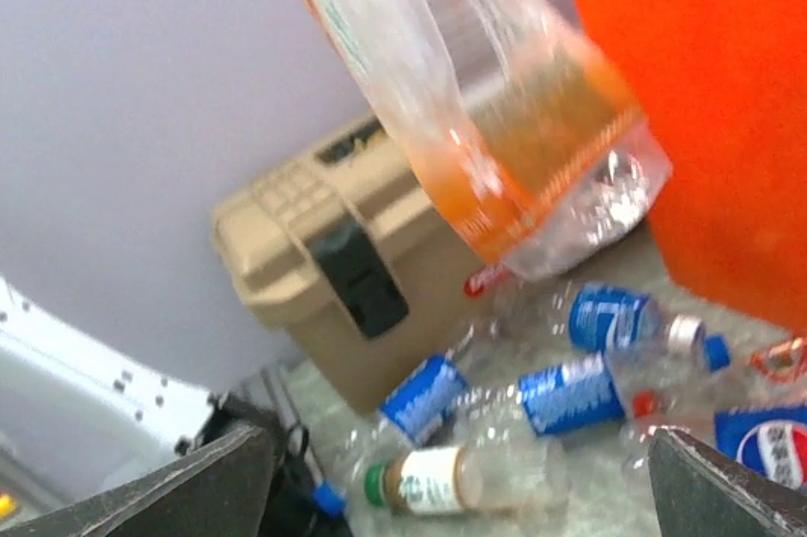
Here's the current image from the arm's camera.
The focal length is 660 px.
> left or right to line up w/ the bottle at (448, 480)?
left
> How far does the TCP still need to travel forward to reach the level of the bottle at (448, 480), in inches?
roughly 7.1 in
